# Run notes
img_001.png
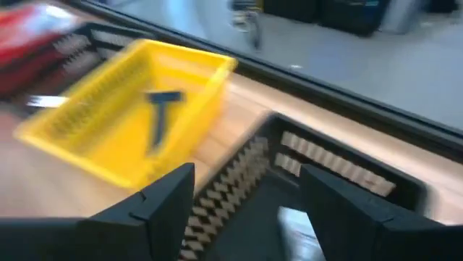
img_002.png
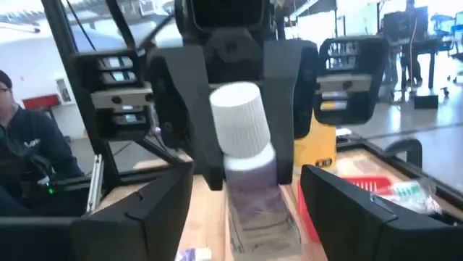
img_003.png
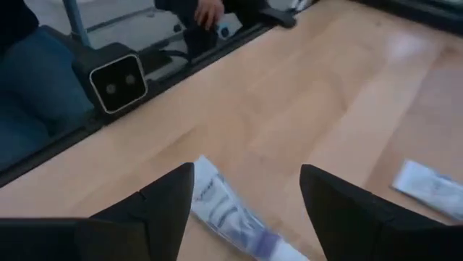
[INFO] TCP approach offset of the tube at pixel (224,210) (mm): 24
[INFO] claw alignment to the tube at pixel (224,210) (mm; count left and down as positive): [+14, +41]
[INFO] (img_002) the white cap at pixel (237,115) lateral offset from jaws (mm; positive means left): +8
